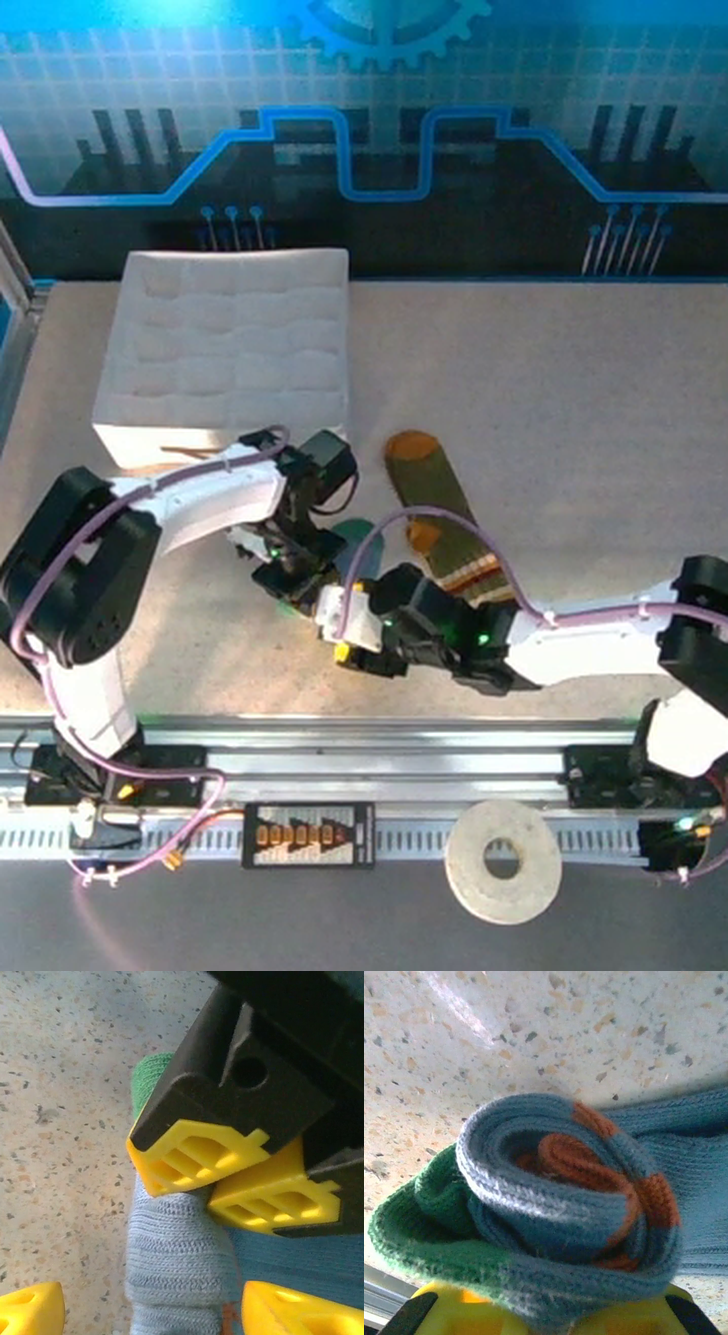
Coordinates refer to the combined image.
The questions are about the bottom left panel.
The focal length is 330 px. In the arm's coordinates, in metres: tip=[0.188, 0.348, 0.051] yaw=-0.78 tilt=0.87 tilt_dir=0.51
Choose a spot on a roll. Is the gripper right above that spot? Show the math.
Roll: pixel (177, 1266)
Where the gripper would land: (120, 1300)
Offset right in the picture ≈ 0.009 m
Offset up in the picture ≈ 0.009 m
Picture right, in the arm's axes = (cos(yaw), sin(yaw)) = (cos(-0.78), sin(-0.78)) = (0.711, -0.703)
Picture up, in the arm's axes = (-sin(yaw), cos(yaw)) = (0.703, 0.711)
Move = offset right × picture right + offset up × picture up = 0.009 × (0.711, -0.703) + 0.009 × (0.703, 0.711) = (0.013, 0.000) m
Goal = tip + move = (0.188, 0.348) + (0.013, 0.000) = (0.201, 0.348) m
Distance to move = √(0.013² + 0.000²) = 0.013 m
Lined up (within 0.02 m)? 0.013 < 0.02, so yes
